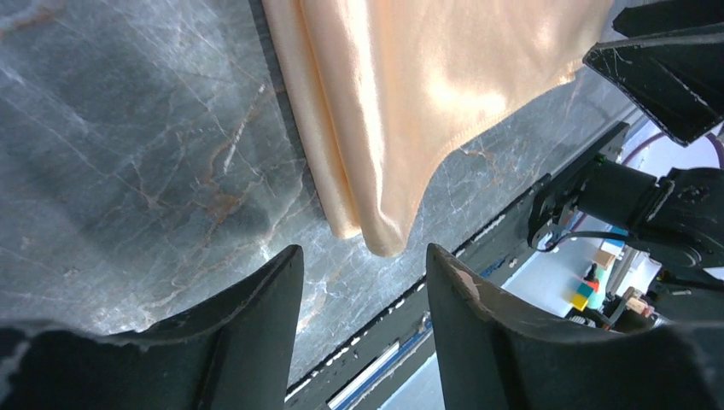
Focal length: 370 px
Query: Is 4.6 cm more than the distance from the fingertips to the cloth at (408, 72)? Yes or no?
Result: no
